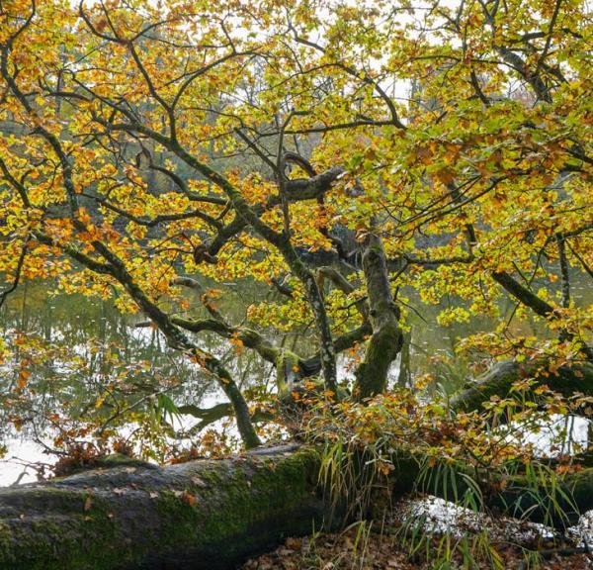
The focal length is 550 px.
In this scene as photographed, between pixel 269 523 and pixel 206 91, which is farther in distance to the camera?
pixel 206 91

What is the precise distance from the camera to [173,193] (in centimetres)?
995

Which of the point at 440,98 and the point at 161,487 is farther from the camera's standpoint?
the point at 440,98

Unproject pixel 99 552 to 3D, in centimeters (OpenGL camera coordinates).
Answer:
(-126, -171, -353)

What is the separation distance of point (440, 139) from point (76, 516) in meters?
3.23

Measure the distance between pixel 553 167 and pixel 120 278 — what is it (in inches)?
182

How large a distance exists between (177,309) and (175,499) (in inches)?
650

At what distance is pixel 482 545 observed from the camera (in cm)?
484

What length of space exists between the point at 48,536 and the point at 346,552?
233 centimetres

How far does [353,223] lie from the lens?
16.9 ft

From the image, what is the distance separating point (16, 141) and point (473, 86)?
6587mm

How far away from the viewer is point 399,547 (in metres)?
5.00

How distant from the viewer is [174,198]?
9.91 meters

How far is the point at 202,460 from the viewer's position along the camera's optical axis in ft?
15.5

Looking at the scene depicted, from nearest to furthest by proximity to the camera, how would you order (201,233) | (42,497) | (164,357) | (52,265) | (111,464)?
1. (42,497)
2. (111,464)
3. (52,265)
4. (164,357)
5. (201,233)

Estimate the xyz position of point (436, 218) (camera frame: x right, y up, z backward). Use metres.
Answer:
(1.08, 0.52, -4.26)

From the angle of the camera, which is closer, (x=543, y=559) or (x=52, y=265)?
(x=543, y=559)

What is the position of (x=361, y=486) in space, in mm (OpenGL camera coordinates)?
(596, -1851, -5078)

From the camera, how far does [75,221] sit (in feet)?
19.2

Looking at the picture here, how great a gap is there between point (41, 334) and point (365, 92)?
12789mm

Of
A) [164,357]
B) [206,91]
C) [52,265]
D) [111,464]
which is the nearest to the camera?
[111,464]

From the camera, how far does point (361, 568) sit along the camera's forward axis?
4203mm

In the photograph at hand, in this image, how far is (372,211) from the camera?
4785mm
